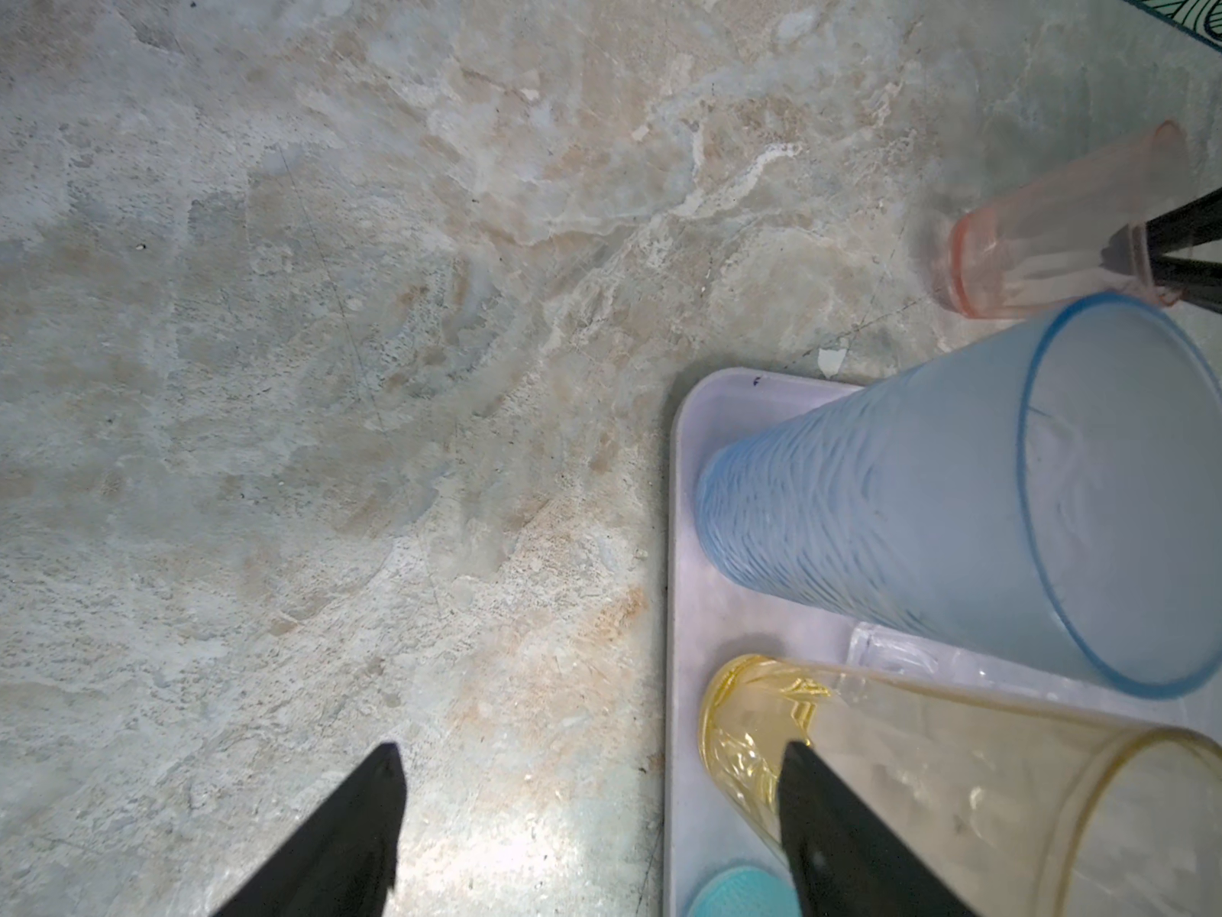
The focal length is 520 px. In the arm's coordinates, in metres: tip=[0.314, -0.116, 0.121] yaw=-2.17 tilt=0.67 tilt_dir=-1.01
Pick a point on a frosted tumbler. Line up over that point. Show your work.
Frosted tumbler: pixel (1012, 504)
Spot straight below the gripper: (499, 650)
Offset right in the picture ≈ 0.078 m
Offset up in the picture ≈ 0.045 m
Picture right, in the arm's axes = (cos(yaw), sin(yaw)) = (cos(-2.17), sin(-2.17)) = (-0.564, -0.826)
Picture up, in the arm's axes = (-sin(yaw), cos(yaw)) = (0.826, -0.564)
Move = offset right × picture right + offset up × picture up = 0.078 × (-0.564, -0.826) + 0.045 × (0.826, -0.564) = (-0.007, -0.090) m
Target = tip + move = (0.314, -0.116) + (-0.007, -0.090) = (0.307, -0.206) m
Distance to move = √((-0.007)² + (-0.090)²) = 0.090 m
Lined up before the move (within 0.02 m)? 0.090 ≥ 0.02, so no
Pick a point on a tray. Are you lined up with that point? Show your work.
Tray: pixel (727, 622)
Spot straight below the gripper: (499, 650)
Offset right in the picture ≈ 0.103 m
Offset up in the picture ≈ 0.006 m
Picture right, in the arm's axes = (cos(yaw), sin(yaw)) = (cos(-2.17), sin(-2.17)) = (-0.564, -0.826)
Picture up, in the arm's axes = (-sin(yaw), cos(yaw)) = (0.826, -0.564)
Move = offset right × picture right + offset up × picture up = 0.103 × (-0.564, -0.826) + 0.006 × (0.826, -0.564) = (-0.053, -0.088) m
Target = tip + move = (0.314, -0.116) + (-0.053, -0.088) = (0.261, -0.204) m
Distance to move = √((-0.053)² + (-0.088)²) = 0.103 m
Lined up (within 0.02 m)? 0.103 ≥ 0.02, so no
